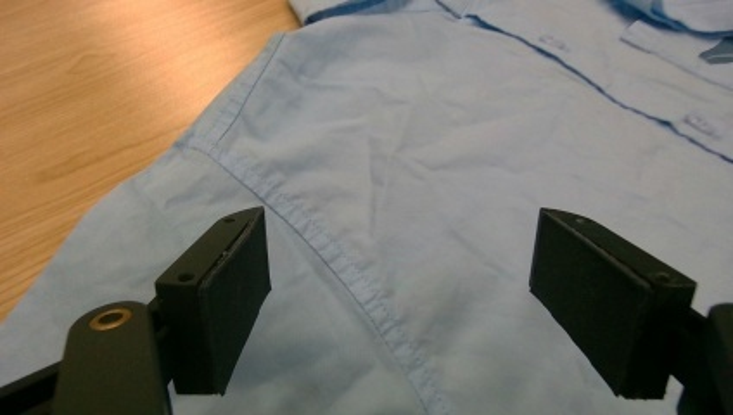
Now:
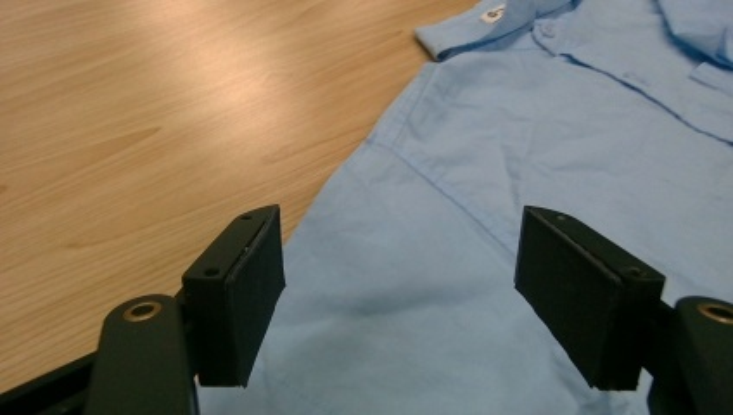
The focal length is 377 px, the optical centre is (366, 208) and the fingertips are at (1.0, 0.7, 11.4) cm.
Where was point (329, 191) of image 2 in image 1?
[90, 223]
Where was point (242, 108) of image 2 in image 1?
[31, 103]
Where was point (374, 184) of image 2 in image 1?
[172, 205]
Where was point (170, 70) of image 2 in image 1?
out of view
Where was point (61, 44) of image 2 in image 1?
out of view
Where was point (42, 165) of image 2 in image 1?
out of view
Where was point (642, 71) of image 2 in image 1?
[562, 34]
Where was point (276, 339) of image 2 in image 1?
out of view
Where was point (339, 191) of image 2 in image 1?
[107, 222]
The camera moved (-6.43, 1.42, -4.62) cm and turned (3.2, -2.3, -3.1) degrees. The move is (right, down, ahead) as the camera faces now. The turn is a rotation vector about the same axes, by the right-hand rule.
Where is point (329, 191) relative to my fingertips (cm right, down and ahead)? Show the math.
Same point in image 1: (90, 223)
Lens distortion: small
With the camera's turn undone = (90, 223) rotated by (-3.2, 2.3, 3.1) degrees = (111, 229)
Parallax in x = 111 − 329 = -218 px
Pixels from centre = 111 − 366 = -255 px
Depth = (focal length × move right − pixels from centre × move ahead) ÷ parallax = (377 × (-6.43) − (-255) × (-4.62)) ÷ (-218) = (-2424.11 − 1178.1) ÷ (-218) = -3602.21 ÷ (-218) = 16.5 cm
Right of the camera = (x − centre x) × depth ÷ focal length = (329 − 366) × 16.5 ÷ 377 = -1.6 cm
Down from the camera = (y − centre y) × depth ÷ focal length = (191 − 208) × 16.5 ÷ 377 = -0.7 cm
From the fingertips = (right, down, depth) − fingertips = (-1.6, -0.7, 16.5) − (1.0, 0.7, 11.4) = (-2.6, -1.4, 5.1) cm
Between the fingers? no
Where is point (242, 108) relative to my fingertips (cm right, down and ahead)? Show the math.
Same point in image 1: (31, 103)
Lens distortion: small
With the camera's turn undone = (31, 103) rotated by (-3.2, 2.3, 3.1) degrees = (67, 112)
Parallax in x = 67 − 242 = -175 px
Pixels from centre = 67 − 366 = -299 px
Depth = (focal length × move right − pixels from centre × move ahead) ÷ parallax = (377 × (-6.43) − (-299) × (-4.62)) ÷ (-175) = (-2424.11 − 1381.38) ÷ (-175) = -3805.49 ÷ (-175) = 21.7 cm
Right of the camera = (x − centre x) × depth ÷ focal length = (242 − 366) × 21.7 ÷ 377 = -7.1 cm
Down from the camera = (y − centre y) × depth ÷ focal length = (108 − 208) × 21.7 ÷ 377 = -5.8 cm
From the fingertips = (right, down, depth) − fingertips = (-7.1, -5.8, 21.7) − (1.0, 0.7, 11.4) = (-8.1, -6.5, 10.3) cm
Between the fingers? no
